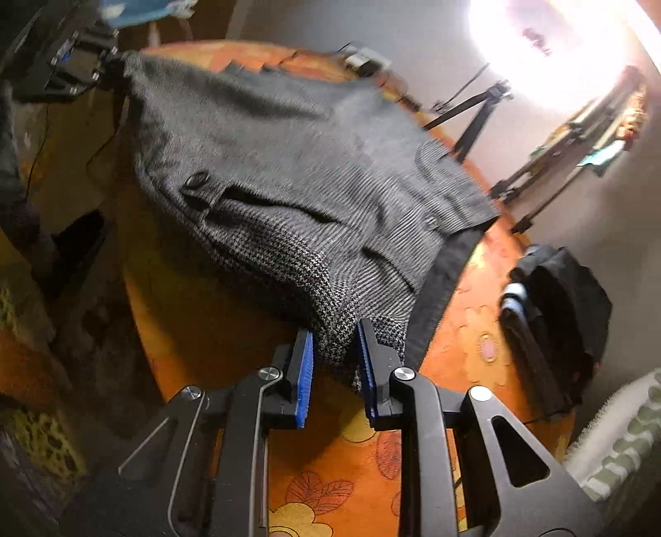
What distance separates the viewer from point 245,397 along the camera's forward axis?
0.207 ft

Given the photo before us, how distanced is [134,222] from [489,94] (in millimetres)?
523

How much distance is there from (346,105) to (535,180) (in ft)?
1.375

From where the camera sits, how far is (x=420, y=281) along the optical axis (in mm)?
194

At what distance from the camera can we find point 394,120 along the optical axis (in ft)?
1.201

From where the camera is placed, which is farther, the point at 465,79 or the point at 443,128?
the point at 443,128

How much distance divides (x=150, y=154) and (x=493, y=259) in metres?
0.418

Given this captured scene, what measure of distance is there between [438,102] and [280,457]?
71.4 cm

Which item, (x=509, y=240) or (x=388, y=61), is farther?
(x=388, y=61)

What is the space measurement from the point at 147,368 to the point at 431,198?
31.1 centimetres

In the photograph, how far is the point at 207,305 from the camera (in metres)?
0.145

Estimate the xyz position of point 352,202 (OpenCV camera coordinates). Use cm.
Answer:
(1.7, -5.0, 21.2)

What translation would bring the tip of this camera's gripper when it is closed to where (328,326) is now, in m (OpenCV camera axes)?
(-0.003, -0.009, -0.023)

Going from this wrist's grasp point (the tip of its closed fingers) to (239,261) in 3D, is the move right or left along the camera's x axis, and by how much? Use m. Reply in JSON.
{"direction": "left", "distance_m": 0.045}

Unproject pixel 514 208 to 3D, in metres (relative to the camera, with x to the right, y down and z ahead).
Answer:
(0.414, -0.119, 0.460)

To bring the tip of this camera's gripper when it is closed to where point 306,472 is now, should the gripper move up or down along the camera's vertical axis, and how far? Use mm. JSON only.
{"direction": "down", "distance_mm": 96}

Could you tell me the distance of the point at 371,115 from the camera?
0.345 meters

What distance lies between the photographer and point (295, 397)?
68 millimetres

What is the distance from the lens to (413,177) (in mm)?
296

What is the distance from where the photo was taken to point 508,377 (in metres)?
0.224

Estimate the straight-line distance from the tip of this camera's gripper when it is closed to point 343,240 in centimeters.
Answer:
7.4

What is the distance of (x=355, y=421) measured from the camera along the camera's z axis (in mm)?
147

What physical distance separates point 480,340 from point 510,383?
0.080 meters

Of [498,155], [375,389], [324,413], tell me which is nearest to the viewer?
[375,389]

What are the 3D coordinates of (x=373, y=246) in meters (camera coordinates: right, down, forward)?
(0.031, -0.011, 0.191)

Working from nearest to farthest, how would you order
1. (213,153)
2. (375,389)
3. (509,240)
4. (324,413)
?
(375,389) < (324,413) < (213,153) < (509,240)
